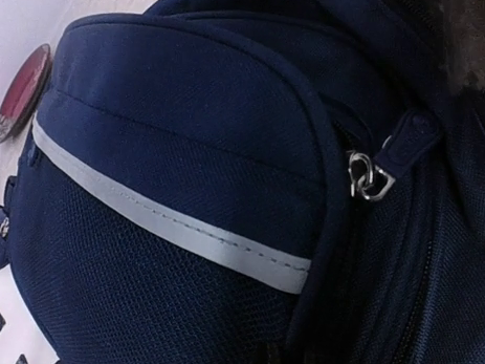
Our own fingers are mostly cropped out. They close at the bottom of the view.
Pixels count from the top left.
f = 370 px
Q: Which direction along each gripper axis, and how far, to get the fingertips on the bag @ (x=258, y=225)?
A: Left: 9 millimetres, then up: 31 millimetres, then forward: 20 millimetres
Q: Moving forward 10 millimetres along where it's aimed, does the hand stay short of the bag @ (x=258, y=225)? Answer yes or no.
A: Yes
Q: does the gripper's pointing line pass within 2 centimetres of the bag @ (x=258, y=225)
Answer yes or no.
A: No
